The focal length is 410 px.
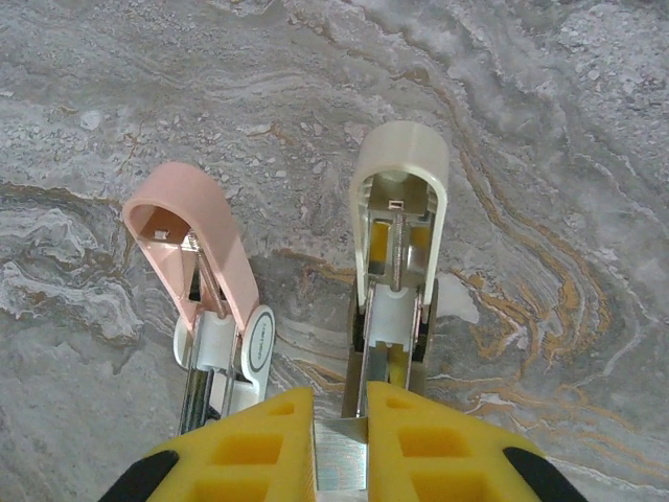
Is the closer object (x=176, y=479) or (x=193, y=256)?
(x=176, y=479)

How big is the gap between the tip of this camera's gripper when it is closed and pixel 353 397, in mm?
48

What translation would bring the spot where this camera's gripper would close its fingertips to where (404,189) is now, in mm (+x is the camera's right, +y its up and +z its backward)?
(14, 49, 0)

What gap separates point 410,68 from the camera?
6.57 inches

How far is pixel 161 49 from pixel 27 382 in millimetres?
159

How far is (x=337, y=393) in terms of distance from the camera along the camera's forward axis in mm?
149

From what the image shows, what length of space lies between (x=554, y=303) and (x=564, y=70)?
90mm

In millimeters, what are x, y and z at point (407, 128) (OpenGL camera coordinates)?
(16, 28, -93)

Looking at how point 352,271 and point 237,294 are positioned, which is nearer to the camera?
point 237,294

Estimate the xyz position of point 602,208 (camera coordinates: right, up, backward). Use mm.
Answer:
(95, 15, -144)

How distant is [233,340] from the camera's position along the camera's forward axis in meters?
0.136

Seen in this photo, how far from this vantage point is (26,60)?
0.669ft

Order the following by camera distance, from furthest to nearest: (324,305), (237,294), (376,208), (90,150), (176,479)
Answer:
(90,150) → (324,305) → (237,294) → (376,208) → (176,479)

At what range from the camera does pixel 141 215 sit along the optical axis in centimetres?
10.3

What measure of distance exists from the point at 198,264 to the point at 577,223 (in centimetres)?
13.1

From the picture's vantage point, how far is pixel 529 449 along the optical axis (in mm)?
64

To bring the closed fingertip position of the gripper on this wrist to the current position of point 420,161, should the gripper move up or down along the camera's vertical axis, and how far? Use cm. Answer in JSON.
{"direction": "up", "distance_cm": 5.5}

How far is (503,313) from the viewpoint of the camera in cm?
14.4

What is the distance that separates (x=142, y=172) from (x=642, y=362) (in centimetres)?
20.6

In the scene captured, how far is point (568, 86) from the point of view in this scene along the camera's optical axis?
154mm

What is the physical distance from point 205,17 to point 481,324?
18.2 cm

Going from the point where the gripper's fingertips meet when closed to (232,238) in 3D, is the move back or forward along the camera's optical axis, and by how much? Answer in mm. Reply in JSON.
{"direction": "forward", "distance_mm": 23}

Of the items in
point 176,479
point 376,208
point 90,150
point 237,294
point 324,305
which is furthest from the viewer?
point 90,150

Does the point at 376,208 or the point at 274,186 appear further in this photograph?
the point at 274,186

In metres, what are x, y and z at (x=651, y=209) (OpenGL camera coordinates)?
(0.111, 0.015, -0.142)

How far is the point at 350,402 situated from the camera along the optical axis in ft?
0.457

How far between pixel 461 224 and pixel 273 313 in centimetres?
7.9
